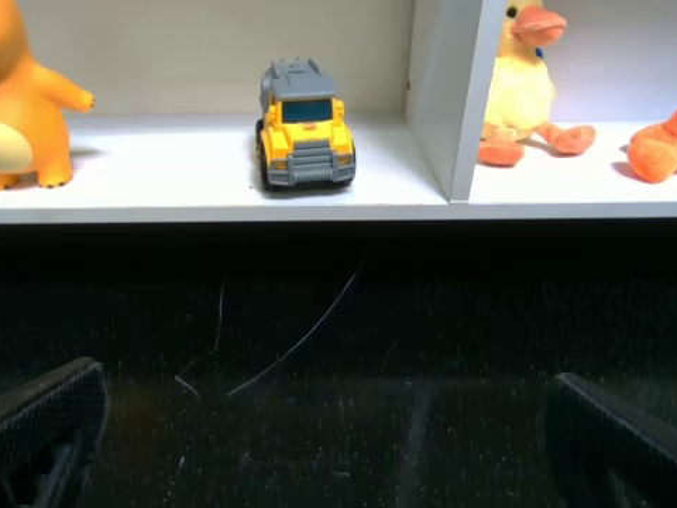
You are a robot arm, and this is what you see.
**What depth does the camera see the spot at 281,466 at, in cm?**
About 24.1cm

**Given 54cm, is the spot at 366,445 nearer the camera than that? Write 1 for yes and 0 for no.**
1

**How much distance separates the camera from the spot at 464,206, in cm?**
About 30.0cm

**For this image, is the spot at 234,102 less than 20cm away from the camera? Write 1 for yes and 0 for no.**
0

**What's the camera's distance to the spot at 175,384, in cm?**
About 28.4cm

